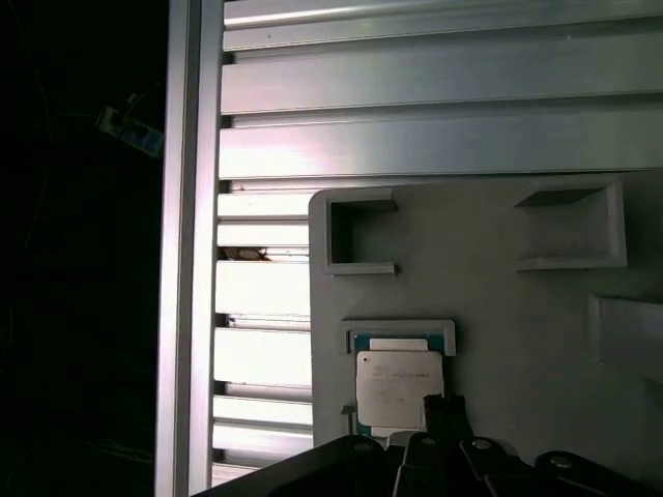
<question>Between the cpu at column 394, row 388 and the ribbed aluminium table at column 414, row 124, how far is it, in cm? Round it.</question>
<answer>14</answer>
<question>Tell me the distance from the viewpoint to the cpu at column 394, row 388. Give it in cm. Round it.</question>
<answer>19</answer>
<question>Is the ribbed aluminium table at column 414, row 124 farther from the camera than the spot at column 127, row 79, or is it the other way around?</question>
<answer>spot at column 127, row 79</answer>
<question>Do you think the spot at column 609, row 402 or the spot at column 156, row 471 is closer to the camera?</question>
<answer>spot at column 609, row 402</answer>
